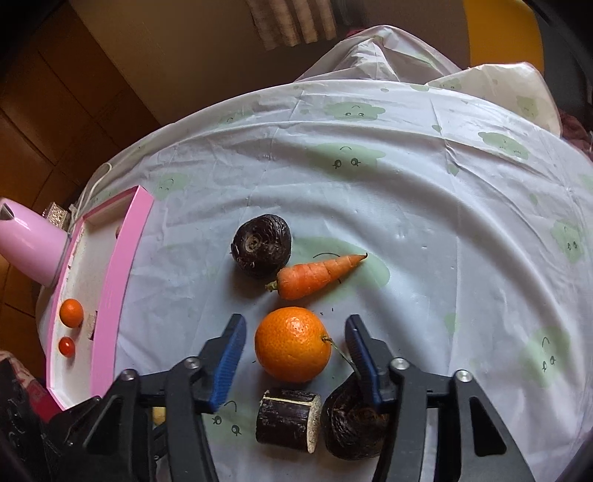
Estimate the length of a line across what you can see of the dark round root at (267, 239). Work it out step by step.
Actual size ≈ 4.2 cm
Opposite edges: (241, 268), (284, 221)
Size in pixels = sqrt((284 - 241)^2 + (268 - 221)^2) = 64 px
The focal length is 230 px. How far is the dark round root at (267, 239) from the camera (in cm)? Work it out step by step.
Distance from the camera = focal length * actual size / size in pixels = 230 * 4.2 / 64 = 15.1 cm
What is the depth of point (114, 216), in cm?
25.8
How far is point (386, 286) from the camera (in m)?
0.13
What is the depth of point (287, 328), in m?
0.10
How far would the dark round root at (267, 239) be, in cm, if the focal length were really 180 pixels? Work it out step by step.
Distance from the camera = focal length * actual size / size in pixels = 180 * 4.2 / 64 = 11.8 cm
